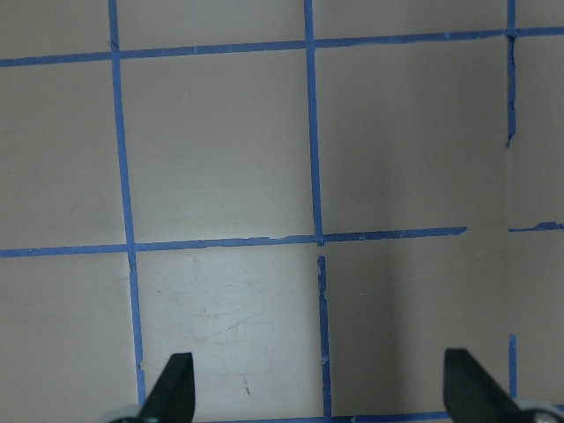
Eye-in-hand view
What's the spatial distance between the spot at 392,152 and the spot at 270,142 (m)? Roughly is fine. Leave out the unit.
0.15
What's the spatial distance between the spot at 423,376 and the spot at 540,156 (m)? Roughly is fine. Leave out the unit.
0.31
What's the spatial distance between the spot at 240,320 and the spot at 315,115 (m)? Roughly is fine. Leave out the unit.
0.28
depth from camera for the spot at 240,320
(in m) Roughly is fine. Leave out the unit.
0.53
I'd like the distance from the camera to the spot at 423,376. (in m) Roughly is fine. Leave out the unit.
0.53
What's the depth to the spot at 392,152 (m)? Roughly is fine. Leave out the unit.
0.51
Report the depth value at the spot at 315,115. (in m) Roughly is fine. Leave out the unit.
0.51
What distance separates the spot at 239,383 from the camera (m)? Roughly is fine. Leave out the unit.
0.53
